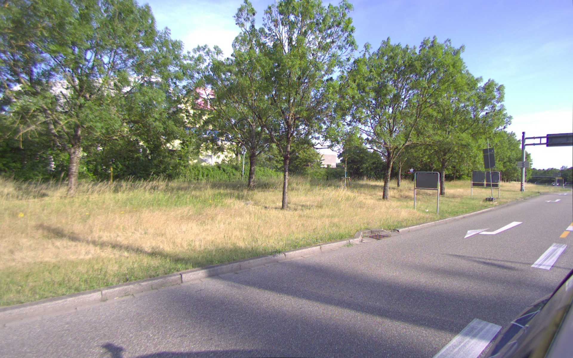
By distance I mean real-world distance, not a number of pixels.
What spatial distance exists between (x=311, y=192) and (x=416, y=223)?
9.52m

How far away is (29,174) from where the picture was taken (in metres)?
22.3

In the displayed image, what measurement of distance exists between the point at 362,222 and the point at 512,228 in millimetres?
4512

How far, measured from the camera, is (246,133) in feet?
63.0

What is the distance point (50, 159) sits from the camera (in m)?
25.3

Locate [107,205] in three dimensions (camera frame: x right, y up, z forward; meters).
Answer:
(-6.09, -1.00, 10.30)

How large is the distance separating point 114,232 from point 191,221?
204 centimetres

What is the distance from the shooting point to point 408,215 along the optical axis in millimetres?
10525

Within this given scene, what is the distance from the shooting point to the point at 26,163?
887 inches

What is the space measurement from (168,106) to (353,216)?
9684mm

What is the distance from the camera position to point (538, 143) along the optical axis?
122 ft

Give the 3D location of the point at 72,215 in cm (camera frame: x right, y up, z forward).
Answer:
(-615, -112, 865)

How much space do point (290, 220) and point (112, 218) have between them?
17.5 feet

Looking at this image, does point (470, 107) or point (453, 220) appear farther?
point (470, 107)

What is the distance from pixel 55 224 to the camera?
7.72 m

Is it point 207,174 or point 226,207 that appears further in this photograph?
point 207,174

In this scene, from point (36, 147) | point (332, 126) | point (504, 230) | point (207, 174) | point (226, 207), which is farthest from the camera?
point (207, 174)

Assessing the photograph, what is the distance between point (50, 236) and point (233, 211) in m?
4.99

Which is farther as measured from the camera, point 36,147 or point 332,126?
point 36,147

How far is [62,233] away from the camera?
6983 millimetres

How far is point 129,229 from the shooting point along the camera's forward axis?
7765 millimetres

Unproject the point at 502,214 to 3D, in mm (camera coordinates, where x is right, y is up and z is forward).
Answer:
(9493, -1601, 12793)

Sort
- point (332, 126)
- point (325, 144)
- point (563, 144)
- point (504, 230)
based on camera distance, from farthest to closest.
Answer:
point (563, 144) > point (325, 144) > point (332, 126) > point (504, 230)
